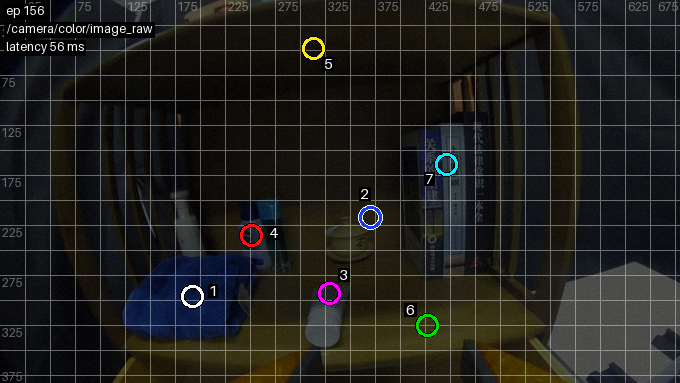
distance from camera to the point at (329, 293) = 368mm.
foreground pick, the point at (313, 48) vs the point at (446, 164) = The point at (313, 48).
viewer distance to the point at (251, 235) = 517mm.
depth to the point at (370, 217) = 589mm.
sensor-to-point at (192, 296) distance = 307mm.
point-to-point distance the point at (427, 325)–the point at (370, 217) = 321mm.
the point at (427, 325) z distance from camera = 291mm.
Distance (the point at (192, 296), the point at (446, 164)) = 379mm.
